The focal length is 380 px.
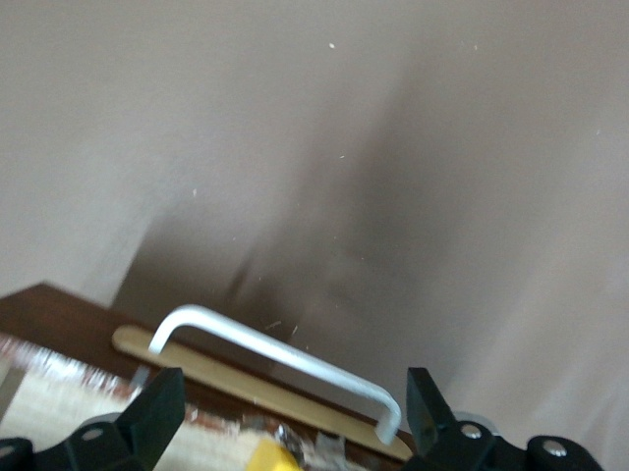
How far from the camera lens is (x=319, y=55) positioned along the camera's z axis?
358 mm

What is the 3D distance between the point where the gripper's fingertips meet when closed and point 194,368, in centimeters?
8.3

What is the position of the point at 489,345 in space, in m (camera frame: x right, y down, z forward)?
(0.195, 0.120, 0.428)

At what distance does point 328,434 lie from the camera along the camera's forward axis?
23.0 centimetres

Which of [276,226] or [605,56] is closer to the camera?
[276,226]

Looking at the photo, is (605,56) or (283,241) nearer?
(283,241)

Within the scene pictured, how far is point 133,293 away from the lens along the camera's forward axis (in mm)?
360

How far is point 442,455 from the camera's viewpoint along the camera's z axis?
0.10 m

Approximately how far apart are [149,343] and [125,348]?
0.01m

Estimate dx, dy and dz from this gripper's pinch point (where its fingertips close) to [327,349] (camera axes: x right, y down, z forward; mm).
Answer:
(21, 53, 235)

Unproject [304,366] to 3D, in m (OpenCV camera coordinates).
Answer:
(-0.008, 0.080, 0.239)

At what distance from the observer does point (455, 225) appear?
1.321 ft

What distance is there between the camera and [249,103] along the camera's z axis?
0.35m

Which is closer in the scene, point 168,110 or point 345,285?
point 168,110

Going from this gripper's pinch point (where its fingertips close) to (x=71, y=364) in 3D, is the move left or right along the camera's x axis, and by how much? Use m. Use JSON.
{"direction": "left", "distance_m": 0.110}

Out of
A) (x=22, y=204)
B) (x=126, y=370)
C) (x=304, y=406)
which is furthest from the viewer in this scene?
(x=22, y=204)

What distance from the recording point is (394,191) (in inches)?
15.25

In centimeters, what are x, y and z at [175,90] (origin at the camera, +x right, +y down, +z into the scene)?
(-12.8, -13.5, 34.2)

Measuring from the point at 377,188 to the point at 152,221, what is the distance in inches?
8.63

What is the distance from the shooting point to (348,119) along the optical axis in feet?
1.22

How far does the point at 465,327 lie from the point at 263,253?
236mm

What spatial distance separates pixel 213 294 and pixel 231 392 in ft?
0.54

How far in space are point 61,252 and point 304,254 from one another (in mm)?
224

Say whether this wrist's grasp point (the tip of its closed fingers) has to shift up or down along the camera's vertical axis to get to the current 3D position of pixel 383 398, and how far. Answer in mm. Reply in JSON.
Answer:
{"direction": "down", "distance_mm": 44}

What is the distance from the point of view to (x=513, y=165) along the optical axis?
0.40 meters

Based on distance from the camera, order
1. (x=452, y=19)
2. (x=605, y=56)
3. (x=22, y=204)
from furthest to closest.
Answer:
(x=605, y=56)
(x=452, y=19)
(x=22, y=204)
